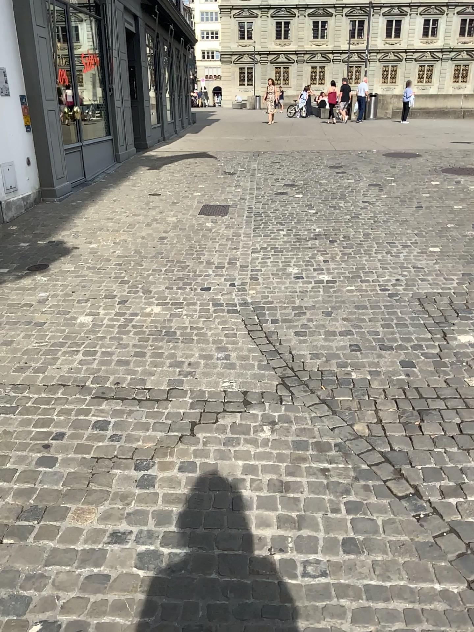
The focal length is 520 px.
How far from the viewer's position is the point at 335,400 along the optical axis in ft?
9.33

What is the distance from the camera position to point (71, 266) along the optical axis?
4.77 m

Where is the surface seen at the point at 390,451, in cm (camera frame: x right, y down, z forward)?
(72, 66, 244)

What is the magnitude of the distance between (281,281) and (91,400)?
2.13 metres

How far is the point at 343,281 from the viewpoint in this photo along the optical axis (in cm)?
443

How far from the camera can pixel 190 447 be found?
2.46 m

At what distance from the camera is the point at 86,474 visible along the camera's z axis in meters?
2.25

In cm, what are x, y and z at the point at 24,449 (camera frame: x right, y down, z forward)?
(-96, 64, 239)

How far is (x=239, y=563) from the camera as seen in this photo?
186cm

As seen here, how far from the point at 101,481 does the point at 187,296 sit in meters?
2.13

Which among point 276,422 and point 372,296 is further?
point 372,296

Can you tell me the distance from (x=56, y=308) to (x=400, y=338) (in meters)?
2.48

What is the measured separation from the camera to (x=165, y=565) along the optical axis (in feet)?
6.02

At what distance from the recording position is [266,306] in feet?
13.1

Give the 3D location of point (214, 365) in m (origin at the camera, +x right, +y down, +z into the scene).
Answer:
(-0.13, 0.34, 3.18)

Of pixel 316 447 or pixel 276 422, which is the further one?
pixel 276 422

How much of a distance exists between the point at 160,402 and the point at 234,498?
2.65 ft

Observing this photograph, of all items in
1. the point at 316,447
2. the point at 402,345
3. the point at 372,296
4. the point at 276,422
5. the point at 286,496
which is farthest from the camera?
the point at 372,296

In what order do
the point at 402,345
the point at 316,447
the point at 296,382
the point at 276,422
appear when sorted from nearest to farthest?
the point at 316,447 < the point at 276,422 < the point at 296,382 < the point at 402,345

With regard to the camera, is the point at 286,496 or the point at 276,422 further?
the point at 276,422

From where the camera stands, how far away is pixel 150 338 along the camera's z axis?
349 centimetres

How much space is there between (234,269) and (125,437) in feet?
8.09

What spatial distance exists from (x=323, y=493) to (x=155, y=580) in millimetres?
773
